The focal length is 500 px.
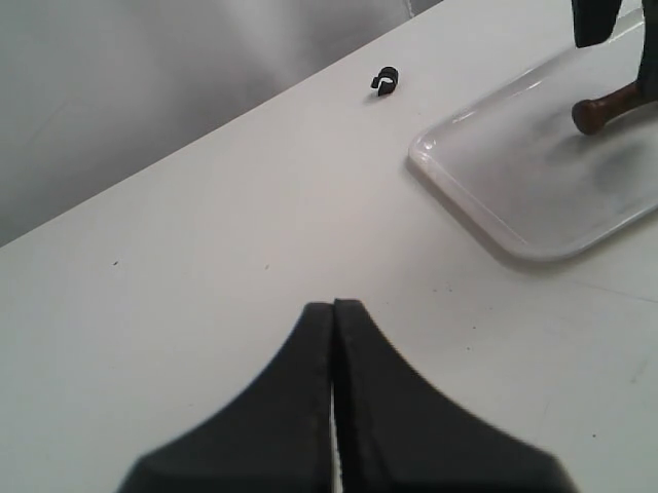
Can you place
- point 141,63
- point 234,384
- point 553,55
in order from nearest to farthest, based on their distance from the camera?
1. point 234,384
2. point 553,55
3. point 141,63

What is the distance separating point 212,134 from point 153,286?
0.239 meters

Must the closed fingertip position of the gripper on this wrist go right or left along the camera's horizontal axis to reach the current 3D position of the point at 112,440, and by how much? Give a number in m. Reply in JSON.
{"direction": "left", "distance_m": 0.147}

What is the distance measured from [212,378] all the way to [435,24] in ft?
1.521

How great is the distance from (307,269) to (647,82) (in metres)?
0.249

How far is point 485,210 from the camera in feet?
1.129

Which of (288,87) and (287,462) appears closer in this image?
(287,462)

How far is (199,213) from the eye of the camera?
0.507 metres

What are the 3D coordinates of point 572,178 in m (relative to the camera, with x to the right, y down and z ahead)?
(0.160, -0.030, 0.334)

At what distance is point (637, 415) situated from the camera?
22.3cm

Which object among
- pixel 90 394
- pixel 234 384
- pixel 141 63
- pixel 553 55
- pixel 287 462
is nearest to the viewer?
pixel 287 462

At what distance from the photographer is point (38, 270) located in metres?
0.556

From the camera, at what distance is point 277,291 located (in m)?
0.381

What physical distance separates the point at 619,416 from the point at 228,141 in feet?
1.567

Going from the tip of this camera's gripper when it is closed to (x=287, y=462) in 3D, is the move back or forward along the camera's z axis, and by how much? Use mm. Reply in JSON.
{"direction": "back", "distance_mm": 65}

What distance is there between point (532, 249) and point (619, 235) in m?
0.046

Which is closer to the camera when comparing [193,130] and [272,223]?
[272,223]

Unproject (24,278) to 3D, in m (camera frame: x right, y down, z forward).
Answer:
(-0.329, 0.060, 0.555)

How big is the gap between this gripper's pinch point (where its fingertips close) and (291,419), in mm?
53

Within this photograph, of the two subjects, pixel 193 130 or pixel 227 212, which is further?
pixel 193 130

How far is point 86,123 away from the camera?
633 millimetres

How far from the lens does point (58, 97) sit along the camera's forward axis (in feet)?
1.990

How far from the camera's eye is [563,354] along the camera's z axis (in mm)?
255

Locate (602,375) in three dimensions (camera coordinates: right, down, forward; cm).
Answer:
(13.0, 7.2, 24.1)

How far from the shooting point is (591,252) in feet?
0.944

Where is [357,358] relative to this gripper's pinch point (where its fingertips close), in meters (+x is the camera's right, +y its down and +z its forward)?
(0.004, -0.008, -0.031)

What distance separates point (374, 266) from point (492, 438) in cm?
29.2
